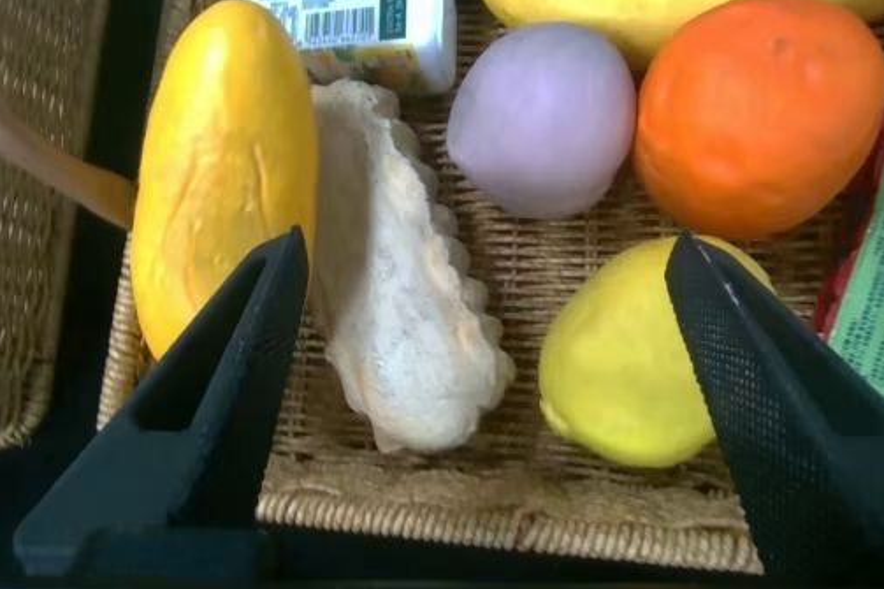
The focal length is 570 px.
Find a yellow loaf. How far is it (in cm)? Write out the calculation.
Position in the image: (231, 145)
Edges: (139, 176), (316, 185)
Size in pixels = sqrt((316 - 139)^2 + (185 - 176)^2) = 177 px
Real size ≈ 4.9 cm
Distance = focal length * real size / size in pixels = 570 * 4.9 / 177 = 15.8 cm
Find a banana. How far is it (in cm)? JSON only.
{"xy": [633, 0], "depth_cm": 20.0}
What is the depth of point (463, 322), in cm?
18.5
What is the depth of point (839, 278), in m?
0.194
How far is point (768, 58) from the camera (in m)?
0.155
